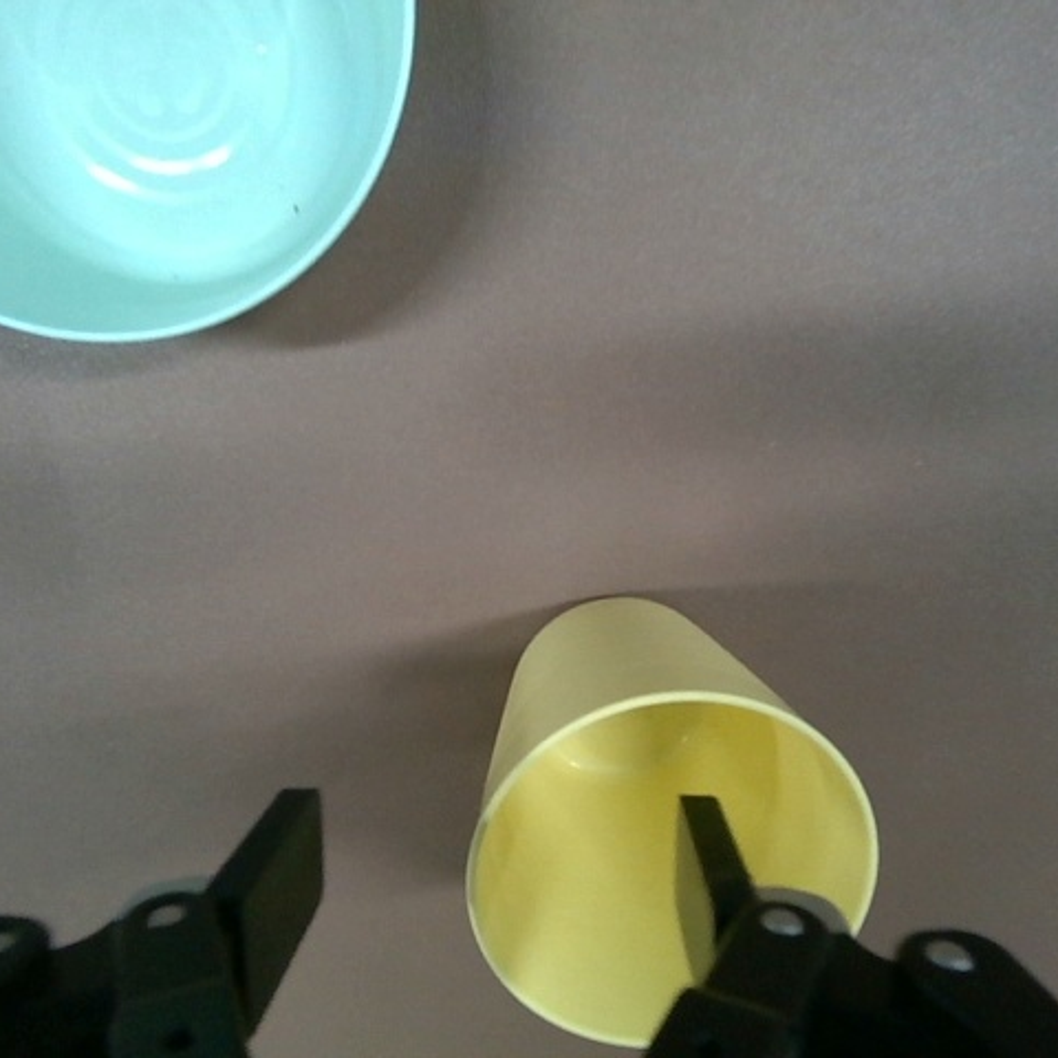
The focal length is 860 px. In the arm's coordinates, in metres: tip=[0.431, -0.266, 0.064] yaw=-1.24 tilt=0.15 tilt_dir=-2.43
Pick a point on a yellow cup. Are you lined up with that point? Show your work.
Yellow cup: at (624, 693)
Where the gripper would land: (497, 861)
Error right in the picture ≈ 0.023 m
Error up in the picture ≈ 0.037 m
Picture right, in the arm's axes = (cos(yaw), sin(yaw)) = (cos(-1.24), sin(-1.24)) = (0.325, -0.946)
Picture up, in the arm's axes = (-sin(yaw), cos(yaw)) = (0.946, 0.325)
Move = error right · picture right + error up · picture up = 0.023 · (0.325, -0.946) + 0.037 · (0.946, 0.325) = (0.042, -0.010) m
Goal = tip + move = (0.431, -0.266) + (0.042, -0.010) = (0.473, -0.276) m
Length of the move = √(0.042² + (-0.010)²) = 0.043 m
Lined up (within 0.02 m)? 0.043 ≥ 0.02, so no
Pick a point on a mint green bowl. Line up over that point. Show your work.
Mint green bowl: at (95, 170)
Where the gripper would land: (497, 861)
Error right in the picture ≈ -0.087 m
Error up in the picture ≈ 0.138 m
Picture right, in the arm's axes = (cos(yaw), sin(yaw)) = (cos(-1.24), sin(-1.24)) = (0.325, -0.946)
Picture up, in the arm's axes = (-sin(yaw), cos(yaw)) = (0.946, 0.325)
Move = error right · picture right + error up · picture up = -0.087 · (0.325, -0.946) + 0.138 · (0.946, 0.325) = (0.102, 0.127) m
Goal = tip + move = (0.431, -0.266) + (0.102, 0.127) = (0.533, -0.139) m
Length of the move = √(0.102² + 0.127²) = 0.163 m
Lined up to begin with (within 0.02 m)? 0.163 ≥ 0.02, so no
